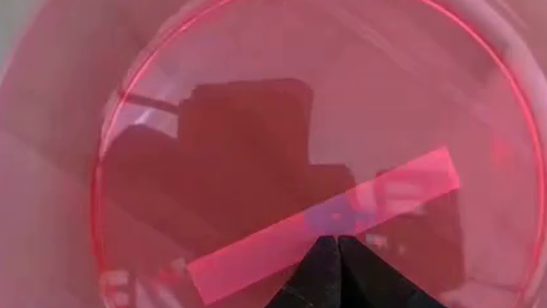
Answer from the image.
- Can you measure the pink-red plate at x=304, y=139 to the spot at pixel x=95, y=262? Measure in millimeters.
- About 63 mm apart.
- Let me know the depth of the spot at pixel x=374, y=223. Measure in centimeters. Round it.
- The spot at pixel x=374, y=223 sits about 11 cm away.
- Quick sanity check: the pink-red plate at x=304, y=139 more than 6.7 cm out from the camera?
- Yes
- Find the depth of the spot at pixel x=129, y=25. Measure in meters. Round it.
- It's 0.11 m away.
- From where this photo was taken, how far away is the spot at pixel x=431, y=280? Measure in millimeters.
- 115 mm or so.
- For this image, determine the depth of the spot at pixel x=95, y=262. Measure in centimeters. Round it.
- Estimated at 11 cm.
